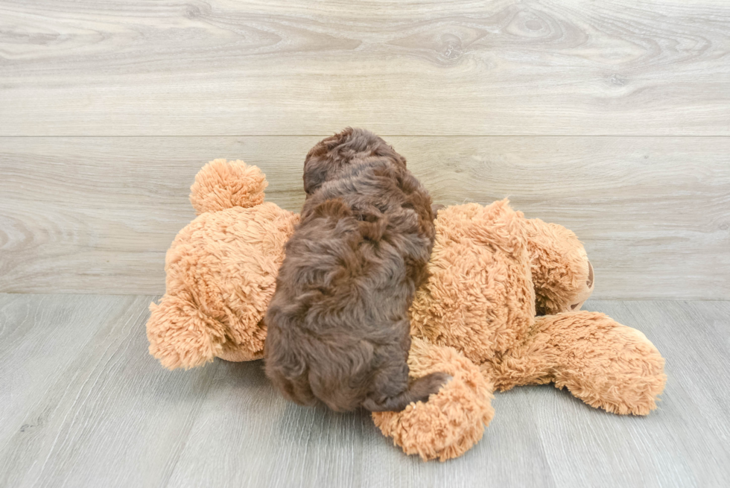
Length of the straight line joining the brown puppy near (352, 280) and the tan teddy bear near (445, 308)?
About 11.3 cm.
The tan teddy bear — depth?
About 57.9 cm.
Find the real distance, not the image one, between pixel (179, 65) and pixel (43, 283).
About 37.8 cm.
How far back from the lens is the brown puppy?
About 51.8 cm.
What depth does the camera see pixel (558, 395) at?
About 62.0 cm.
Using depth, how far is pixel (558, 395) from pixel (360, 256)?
About 27.2 cm.
